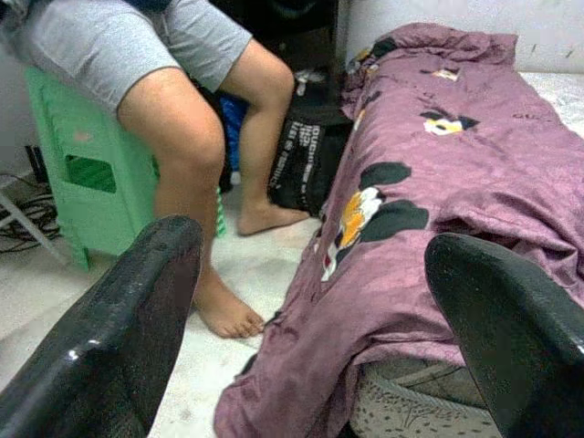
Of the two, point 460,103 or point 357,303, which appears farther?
point 460,103

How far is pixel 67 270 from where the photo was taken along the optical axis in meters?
1.04

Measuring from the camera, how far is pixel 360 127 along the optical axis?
982mm

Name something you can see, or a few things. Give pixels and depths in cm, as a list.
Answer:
- draped blanket (430, 201): 53.5 cm

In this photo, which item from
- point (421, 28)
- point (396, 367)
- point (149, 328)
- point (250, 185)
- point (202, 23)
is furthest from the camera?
point (421, 28)

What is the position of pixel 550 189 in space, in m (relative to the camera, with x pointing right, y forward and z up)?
(0.308, 0.447, 0.035)

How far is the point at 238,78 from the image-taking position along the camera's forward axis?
91.6cm

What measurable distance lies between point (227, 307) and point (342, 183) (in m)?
0.41

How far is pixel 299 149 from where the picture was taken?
1.24m

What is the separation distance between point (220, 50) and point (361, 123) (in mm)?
402

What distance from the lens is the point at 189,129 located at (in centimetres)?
60.0

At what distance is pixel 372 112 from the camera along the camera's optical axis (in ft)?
3.16

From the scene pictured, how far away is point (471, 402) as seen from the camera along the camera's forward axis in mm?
367

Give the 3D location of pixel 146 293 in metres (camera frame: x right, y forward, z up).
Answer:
(-0.026, 0.066, -0.013)

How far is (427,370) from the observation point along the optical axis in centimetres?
35.9

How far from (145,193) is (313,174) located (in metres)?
0.58

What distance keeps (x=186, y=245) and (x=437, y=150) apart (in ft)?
2.29

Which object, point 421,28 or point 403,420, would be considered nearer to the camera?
point 403,420
